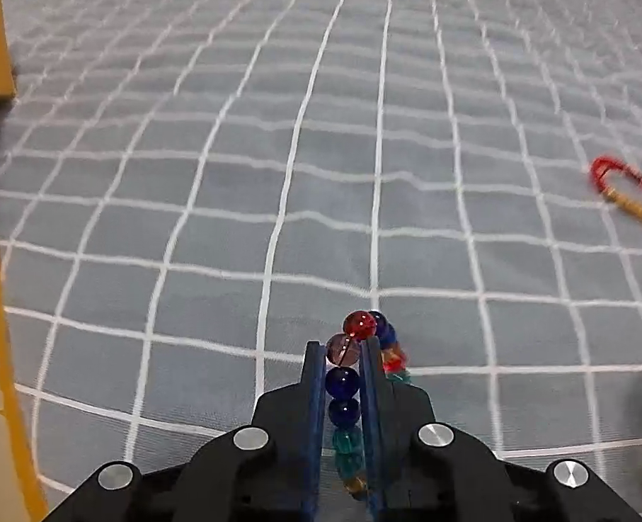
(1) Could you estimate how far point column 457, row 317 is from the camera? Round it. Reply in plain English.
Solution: In camera coordinates, point column 457, row 317 has a depth of 19 cm.
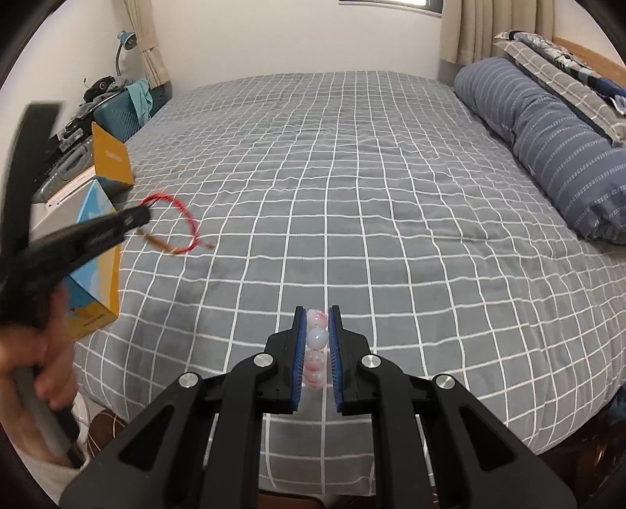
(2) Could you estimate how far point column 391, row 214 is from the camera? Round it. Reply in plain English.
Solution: In camera coordinates, point column 391, row 214 has a depth of 34 cm.
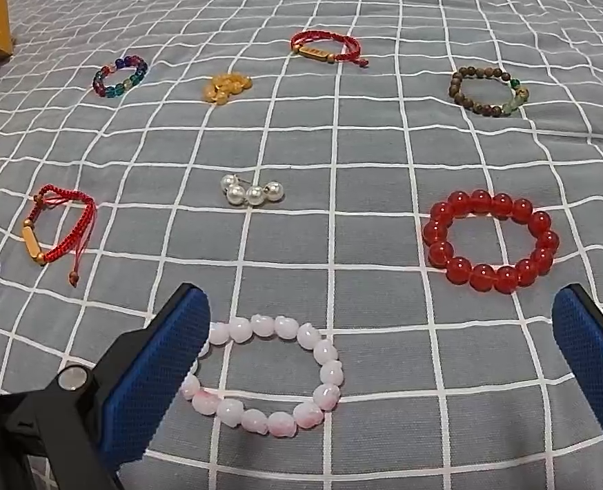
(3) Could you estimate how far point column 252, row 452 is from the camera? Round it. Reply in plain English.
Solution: In camera coordinates, point column 252, row 452 has a depth of 17 cm.
